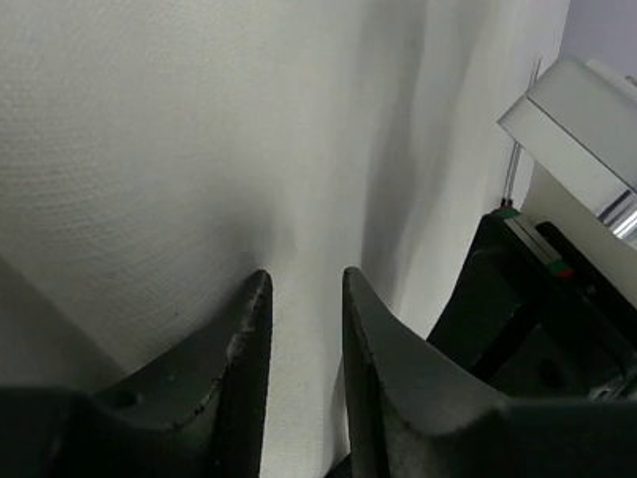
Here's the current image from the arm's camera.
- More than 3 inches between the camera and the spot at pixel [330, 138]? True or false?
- true
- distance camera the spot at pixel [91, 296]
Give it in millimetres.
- 100 millimetres
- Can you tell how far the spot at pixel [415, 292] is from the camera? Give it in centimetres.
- 31.3 centimetres
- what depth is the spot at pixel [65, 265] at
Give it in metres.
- 0.093 metres
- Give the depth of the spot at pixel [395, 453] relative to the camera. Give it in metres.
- 0.064 metres
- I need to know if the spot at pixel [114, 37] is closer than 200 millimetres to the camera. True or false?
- true
